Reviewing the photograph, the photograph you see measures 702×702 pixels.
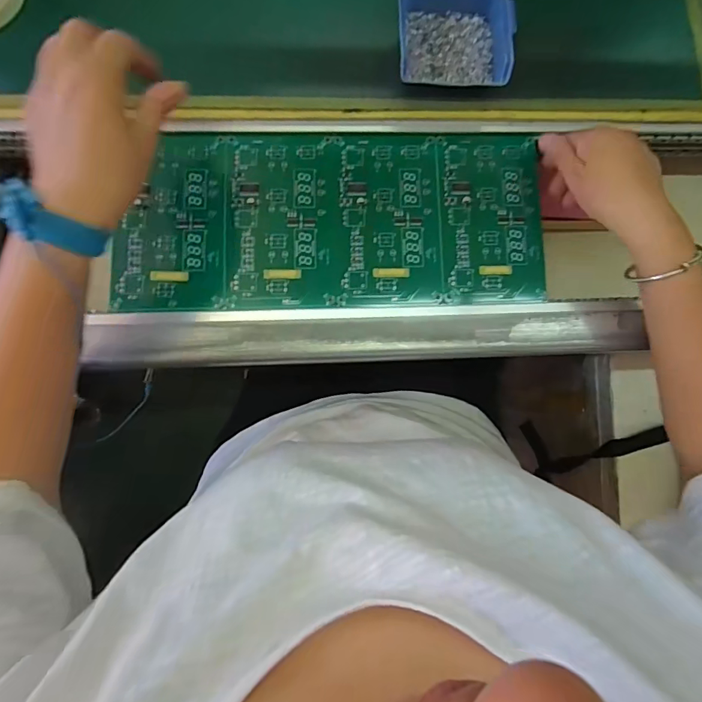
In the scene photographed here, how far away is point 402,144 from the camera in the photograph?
43.8 cm

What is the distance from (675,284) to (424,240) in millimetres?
220

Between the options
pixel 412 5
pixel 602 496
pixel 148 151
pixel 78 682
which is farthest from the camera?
pixel 602 496

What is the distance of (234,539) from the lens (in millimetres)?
283

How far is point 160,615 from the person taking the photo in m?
0.25

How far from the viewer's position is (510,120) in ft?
1.40

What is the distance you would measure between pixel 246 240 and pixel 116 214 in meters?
0.13

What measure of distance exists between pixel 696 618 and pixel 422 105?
0.44 m

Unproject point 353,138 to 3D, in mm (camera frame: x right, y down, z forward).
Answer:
(3, -214, 440)

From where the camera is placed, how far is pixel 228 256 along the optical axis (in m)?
0.43

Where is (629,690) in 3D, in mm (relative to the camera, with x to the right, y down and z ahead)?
(117, 140, 196)

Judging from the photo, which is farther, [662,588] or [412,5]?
[412,5]

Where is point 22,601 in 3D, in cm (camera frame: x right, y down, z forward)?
(-17.6, 13.3, 28.1)

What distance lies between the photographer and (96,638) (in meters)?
0.24

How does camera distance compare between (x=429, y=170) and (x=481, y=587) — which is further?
(x=429, y=170)

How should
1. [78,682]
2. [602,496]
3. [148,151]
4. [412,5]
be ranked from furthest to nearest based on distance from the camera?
[602,496] → [412,5] → [148,151] → [78,682]

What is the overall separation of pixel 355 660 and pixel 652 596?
0.16 meters

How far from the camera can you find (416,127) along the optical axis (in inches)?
17.12

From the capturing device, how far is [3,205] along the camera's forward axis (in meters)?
0.29

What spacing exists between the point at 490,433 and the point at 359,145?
368mm

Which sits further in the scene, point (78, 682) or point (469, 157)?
point (469, 157)

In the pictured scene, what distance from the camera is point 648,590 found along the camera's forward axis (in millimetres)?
244

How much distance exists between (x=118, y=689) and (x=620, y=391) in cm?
63.6
